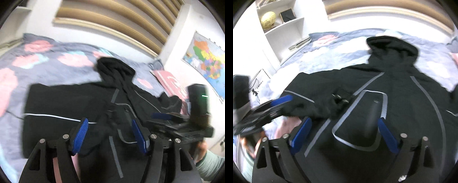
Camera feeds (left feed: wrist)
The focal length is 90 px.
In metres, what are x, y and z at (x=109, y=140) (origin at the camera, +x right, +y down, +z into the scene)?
(-0.004, 0.110, 0.196)

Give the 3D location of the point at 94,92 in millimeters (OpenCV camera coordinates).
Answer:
(-59, -13, 315)

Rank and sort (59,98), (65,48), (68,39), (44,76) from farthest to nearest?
1. (68,39)
2. (65,48)
3. (44,76)
4. (59,98)

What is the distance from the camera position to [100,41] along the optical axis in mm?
751

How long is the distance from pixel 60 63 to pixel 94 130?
392mm

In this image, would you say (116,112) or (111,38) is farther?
(111,38)

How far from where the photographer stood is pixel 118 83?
42.2 cm

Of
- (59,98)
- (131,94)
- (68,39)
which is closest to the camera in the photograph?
(59,98)

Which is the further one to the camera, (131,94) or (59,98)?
(131,94)

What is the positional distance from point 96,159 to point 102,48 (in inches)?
35.99

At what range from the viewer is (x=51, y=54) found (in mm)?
433

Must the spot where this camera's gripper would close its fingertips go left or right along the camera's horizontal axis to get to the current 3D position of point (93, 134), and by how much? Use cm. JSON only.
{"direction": "left", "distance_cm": 4.1}

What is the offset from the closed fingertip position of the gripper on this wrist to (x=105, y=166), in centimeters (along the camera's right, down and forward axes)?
(-1.1, 11.3, 0.9)

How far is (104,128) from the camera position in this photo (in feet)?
0.720

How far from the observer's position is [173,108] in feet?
1.570

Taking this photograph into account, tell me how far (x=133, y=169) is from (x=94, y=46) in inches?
36.17

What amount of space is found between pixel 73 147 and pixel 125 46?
102.6 cm

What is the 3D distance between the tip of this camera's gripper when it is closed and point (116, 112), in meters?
0.162

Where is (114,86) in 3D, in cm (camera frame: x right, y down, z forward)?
(1.4, -4.2, 39.1)

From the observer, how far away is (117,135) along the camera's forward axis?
0.716 ft

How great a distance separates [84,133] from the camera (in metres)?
0.096

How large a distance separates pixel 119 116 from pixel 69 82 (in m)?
0.238

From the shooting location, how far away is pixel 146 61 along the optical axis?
43.04 inches

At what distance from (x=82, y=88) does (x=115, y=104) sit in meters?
0.133

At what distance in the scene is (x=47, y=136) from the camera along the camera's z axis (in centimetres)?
12.9

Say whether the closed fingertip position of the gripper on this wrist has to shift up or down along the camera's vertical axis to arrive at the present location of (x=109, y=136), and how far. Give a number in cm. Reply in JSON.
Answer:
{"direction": "down", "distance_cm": 6.9}

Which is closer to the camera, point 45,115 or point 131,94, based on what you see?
point 45,115
